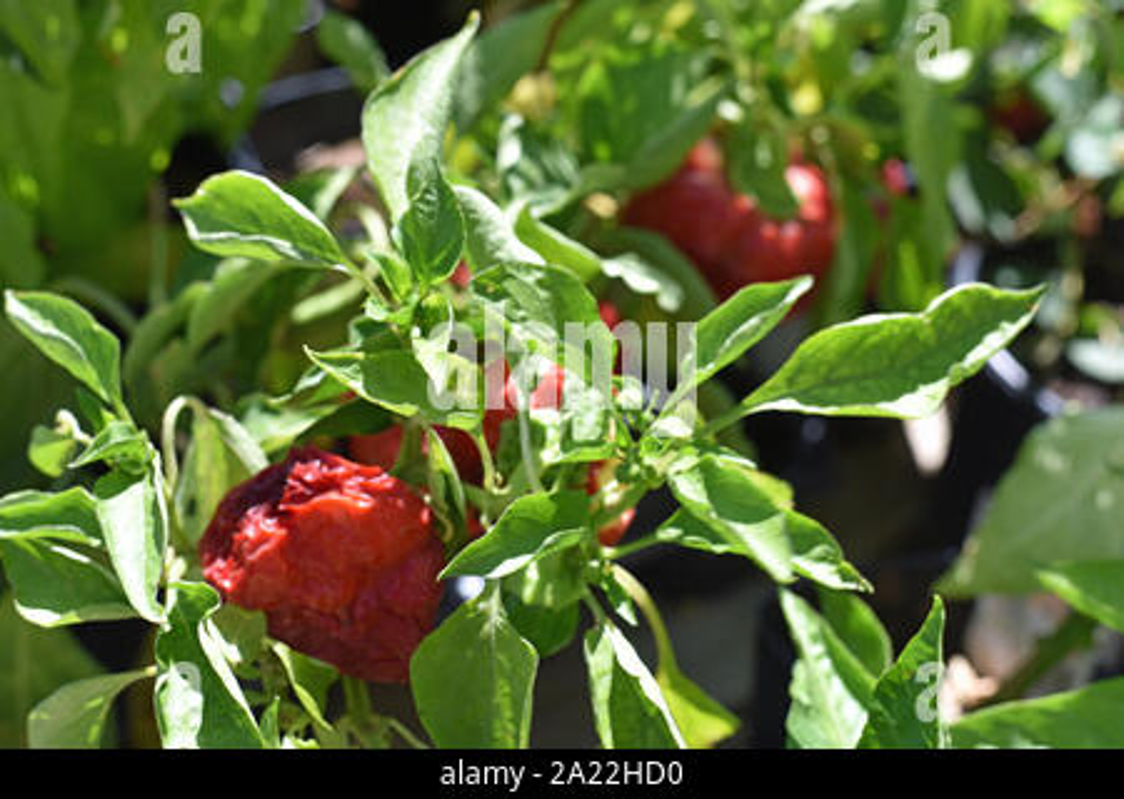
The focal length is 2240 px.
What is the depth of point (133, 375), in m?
0.772
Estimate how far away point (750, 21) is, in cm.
86.1
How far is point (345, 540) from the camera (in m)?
0.659
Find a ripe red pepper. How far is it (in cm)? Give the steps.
Position in the image: (330, 560)
Edges: (228, 495), (430, 627)
Span in pixels = √((430 - 228)² + (627 - 495)²) = 241 px
Actual span ≈ 7.1 cm
Depth = focal length × actual span / span in pixels = 2240 × 7.1 / 241 = 66.0 cm
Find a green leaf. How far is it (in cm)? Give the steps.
Position in the image: (897, 358)
Edges: (743, 410), (1037, 303)
Span in pixels = √((1037 - 743)² + (410 - 303)²) = 313 px
Actual span ≈ 8.8 cm
Depth = focal length × actual span / span in pixels = 2240 × 8.8 / 313 = 63.0 cm
